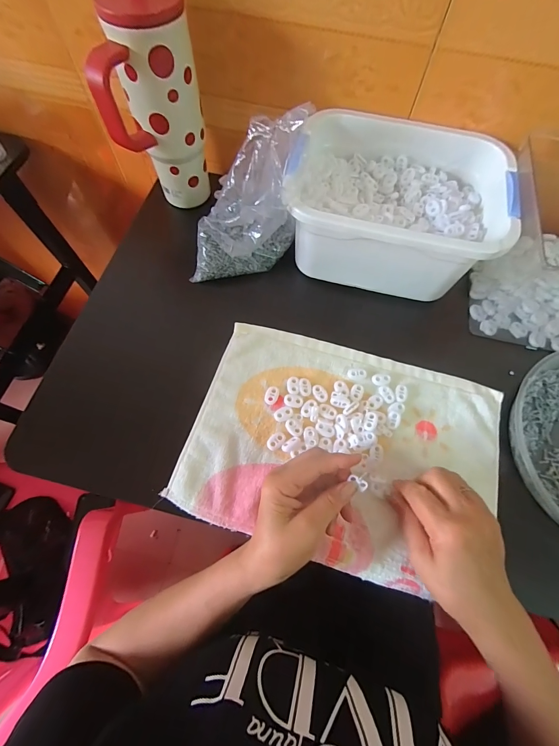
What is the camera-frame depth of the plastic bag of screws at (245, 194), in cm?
39.4
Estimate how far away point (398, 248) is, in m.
0.35
